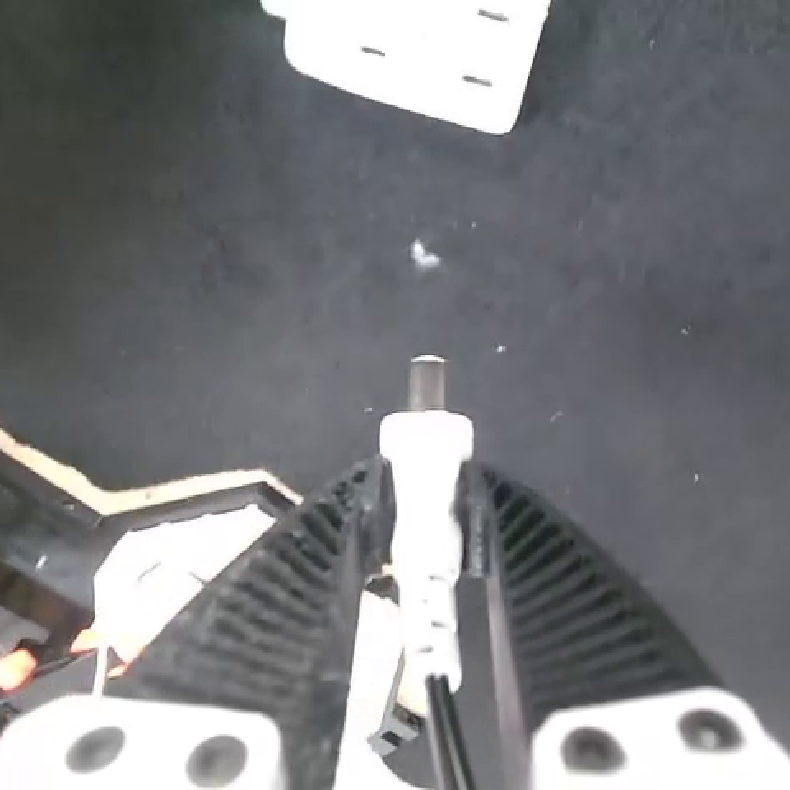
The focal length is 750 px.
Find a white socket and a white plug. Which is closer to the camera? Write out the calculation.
White socket: pixel (413, 50), depth: about 15.8 cm
White plug: pixel (425, 432), depth: about 13.0 cm
Depths: 13.0 < 15.8
Closer to the camera: white plug
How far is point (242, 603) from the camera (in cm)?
9.3
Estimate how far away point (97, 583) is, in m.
0.241
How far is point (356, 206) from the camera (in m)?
0.180
